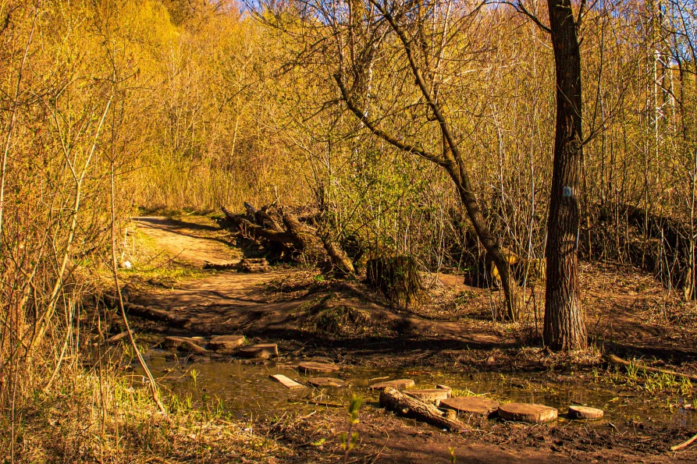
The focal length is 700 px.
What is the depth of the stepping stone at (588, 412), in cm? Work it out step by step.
Opposite edges: (568, 411), (603, 415)
Physical span ≈ 27.7 cm
Span in the image = √((603 - 568)² + (415 - 411)²) = 35 px
Depth = focal length · physical span / span in the image = 700 · 27.7 / 35 = 554.0 cm
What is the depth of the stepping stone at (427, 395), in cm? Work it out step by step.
Opposite edges: (402, 392), (451, 390)
Physical span ≈ 40.2 cm
Span in the image = √((451 - 402)² + (392 - 390)²) = 49 px
Depth = focal length · physical span / span in the image = 700 · 40.2 / 49 = 574.3 cm
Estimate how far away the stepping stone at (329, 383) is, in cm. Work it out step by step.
Opposite edges: (307, 382), (346, 383)
Physical span ≈ 36.1 cm
Span in the image = √((346 - 307)² + (383 - 382)²) = 39 px
Depth = focal length · physical span / span in the image = 700 · 36.1 / 39 = 647.9 cm
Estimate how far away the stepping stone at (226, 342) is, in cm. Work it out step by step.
Opposite edges: (207, 343), (245, 343)
Physical span ≈ 42.7 cm
Span in the image = 245 - 207 = 38 px
Depth = focal length · physical span / span in the image = 700 · 42.7 / 38 = 786.6 cm
